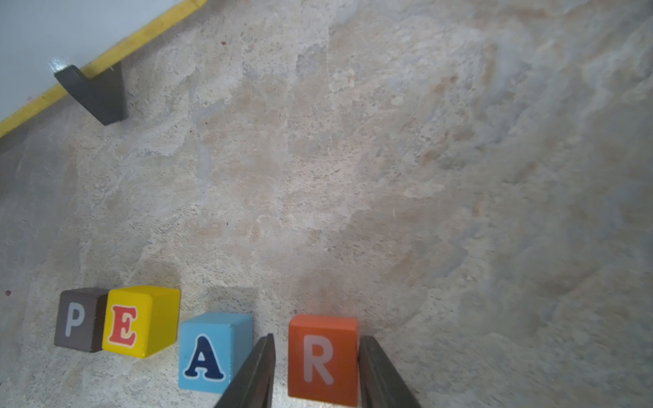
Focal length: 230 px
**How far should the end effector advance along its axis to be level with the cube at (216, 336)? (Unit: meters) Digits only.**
0.011

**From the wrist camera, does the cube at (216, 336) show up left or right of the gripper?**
left

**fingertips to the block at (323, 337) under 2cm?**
Yes.

